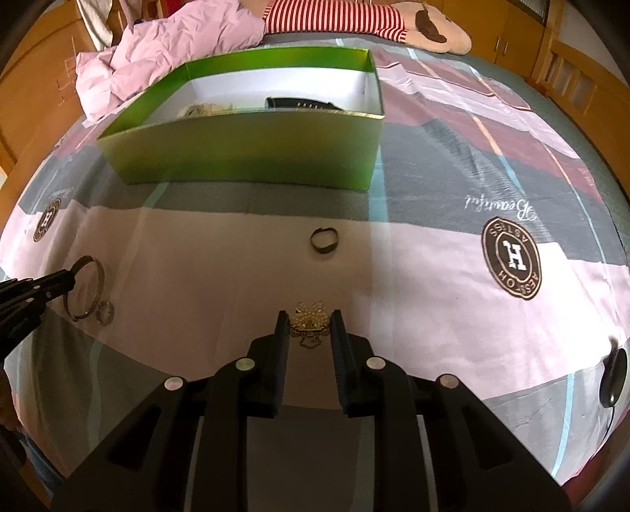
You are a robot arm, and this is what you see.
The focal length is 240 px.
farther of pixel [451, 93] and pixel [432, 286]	Pixel [451, 93].
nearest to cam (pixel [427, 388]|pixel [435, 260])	Pixel [427, 388].
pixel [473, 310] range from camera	5.7 in.
